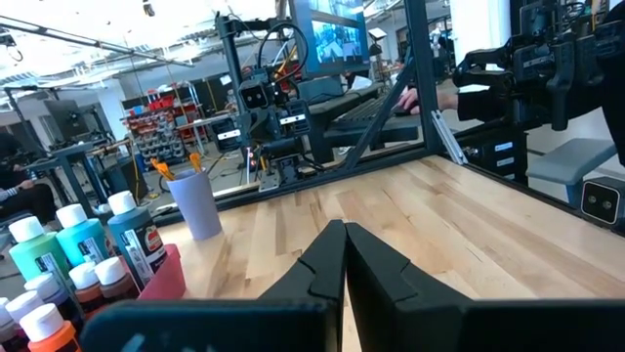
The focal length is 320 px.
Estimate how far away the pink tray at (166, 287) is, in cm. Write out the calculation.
True size ~ 4.0 cm
Edges: (157, 272), (185, 286)
Apparent size = sqrt((185 - 157)**2 + (286 - 272)**2) = 31 px
Depth = focal length * true size / apparent size = 320 * 4.0 / 31 = 41.3 cm
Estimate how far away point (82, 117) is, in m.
3.278
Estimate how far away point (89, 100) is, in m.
3.268
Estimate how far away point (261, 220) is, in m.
0.518
